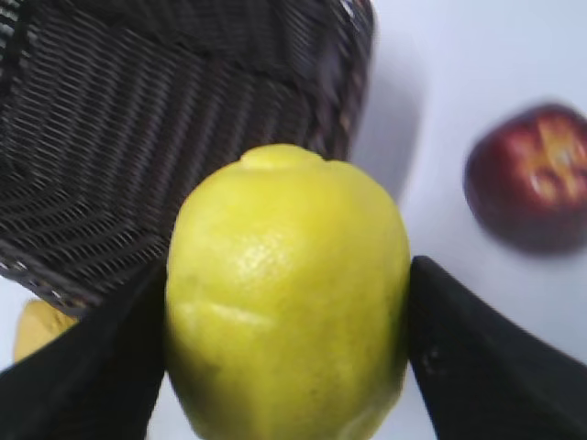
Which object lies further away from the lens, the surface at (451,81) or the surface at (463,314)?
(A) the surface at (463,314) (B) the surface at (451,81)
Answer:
B
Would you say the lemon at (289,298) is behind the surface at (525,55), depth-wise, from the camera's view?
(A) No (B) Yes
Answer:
A
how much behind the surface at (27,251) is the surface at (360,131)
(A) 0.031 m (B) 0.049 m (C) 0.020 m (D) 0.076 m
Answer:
B
